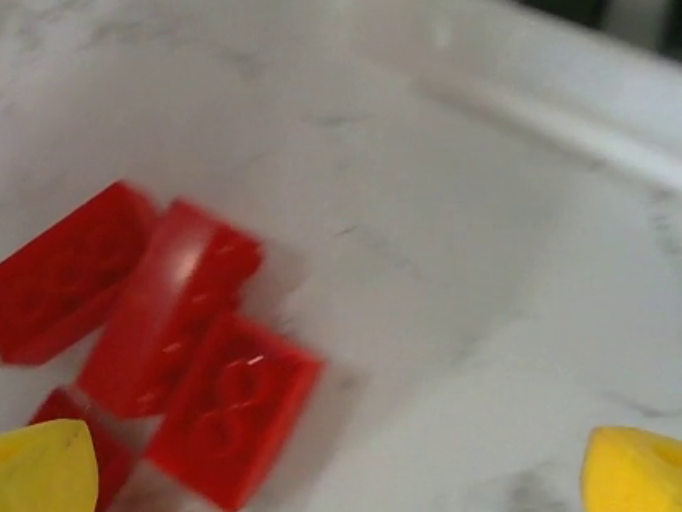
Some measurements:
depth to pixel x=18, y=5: 261mm
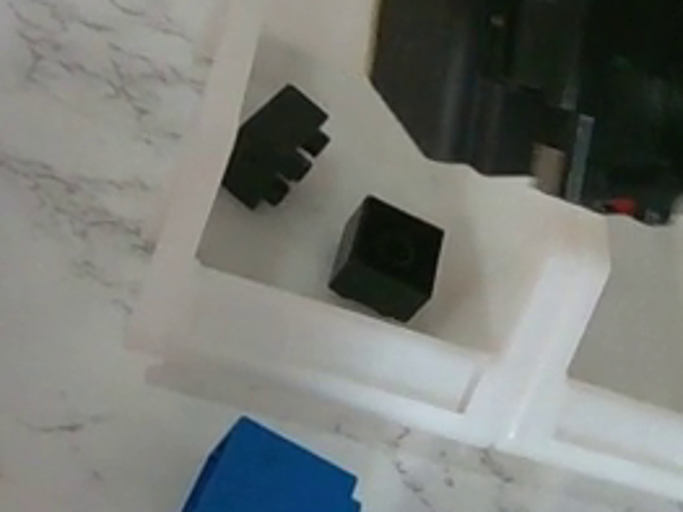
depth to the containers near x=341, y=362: 304mm
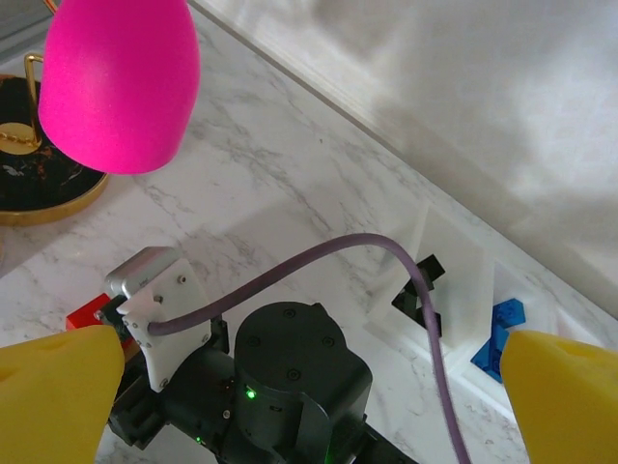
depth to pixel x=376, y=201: 576mm
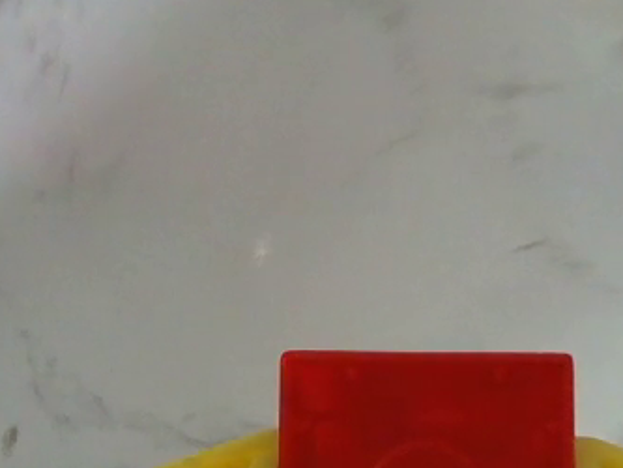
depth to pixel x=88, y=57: 221mm
